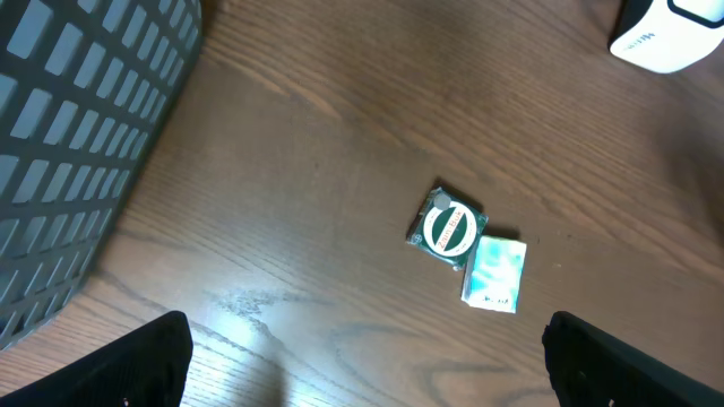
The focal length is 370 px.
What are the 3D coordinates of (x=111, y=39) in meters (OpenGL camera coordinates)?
(-0.152, 0.099, -0.218)

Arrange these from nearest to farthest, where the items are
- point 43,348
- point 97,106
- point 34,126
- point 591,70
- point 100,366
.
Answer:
point 100,366
point 34,126
point 97,106
point 43,348
point 591,70

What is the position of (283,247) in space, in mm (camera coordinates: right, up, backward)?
(-85, -44, -382)

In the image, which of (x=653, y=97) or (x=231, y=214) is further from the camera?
(x=653, y=97)

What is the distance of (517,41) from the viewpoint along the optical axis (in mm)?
415

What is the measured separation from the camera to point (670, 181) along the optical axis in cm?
43.5

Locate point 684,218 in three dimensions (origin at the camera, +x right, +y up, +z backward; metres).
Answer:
(0.384, -0.017, -0.436)

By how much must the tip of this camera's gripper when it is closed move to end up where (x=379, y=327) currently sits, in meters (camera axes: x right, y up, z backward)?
(0.016, -0.097, -0.297)

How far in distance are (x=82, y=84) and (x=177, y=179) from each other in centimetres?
17.1

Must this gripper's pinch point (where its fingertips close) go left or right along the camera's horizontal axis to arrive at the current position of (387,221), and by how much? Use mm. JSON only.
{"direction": "right", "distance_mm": 25}

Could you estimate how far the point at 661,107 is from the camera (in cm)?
43.5

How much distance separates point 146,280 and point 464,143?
1.189 ft

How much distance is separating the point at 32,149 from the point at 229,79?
213 millimetres

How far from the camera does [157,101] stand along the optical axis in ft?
1.035

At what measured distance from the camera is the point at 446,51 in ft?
1.329

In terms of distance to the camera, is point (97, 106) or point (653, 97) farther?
point (653, 97)

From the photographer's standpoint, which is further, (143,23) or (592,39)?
(592,39)

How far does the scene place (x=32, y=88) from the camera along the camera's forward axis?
6.92 inches

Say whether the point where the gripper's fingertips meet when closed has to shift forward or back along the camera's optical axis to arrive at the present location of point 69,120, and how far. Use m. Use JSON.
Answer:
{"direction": "forward", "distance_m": 0.116}

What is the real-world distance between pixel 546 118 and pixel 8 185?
46.3 centimetres

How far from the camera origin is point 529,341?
412 mm

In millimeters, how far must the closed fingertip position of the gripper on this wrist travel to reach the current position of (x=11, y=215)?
221

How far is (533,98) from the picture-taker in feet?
1.365

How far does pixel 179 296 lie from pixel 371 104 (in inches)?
11.08

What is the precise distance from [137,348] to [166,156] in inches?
13.43

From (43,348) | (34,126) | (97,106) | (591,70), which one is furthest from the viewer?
(591,70)

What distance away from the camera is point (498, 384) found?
407mm
